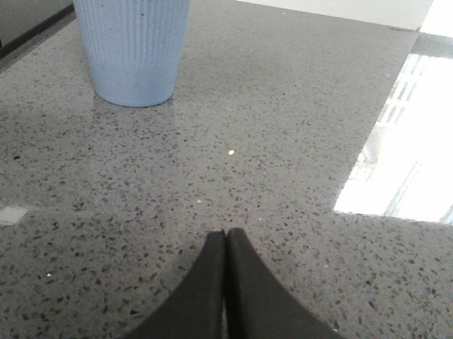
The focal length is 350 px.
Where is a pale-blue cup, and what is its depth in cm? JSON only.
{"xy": [132, 46], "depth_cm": 20.5}
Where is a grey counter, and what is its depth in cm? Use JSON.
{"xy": [283, 177], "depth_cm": 20.0}
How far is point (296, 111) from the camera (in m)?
0.269
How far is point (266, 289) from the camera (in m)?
0.075
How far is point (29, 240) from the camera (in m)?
0.141
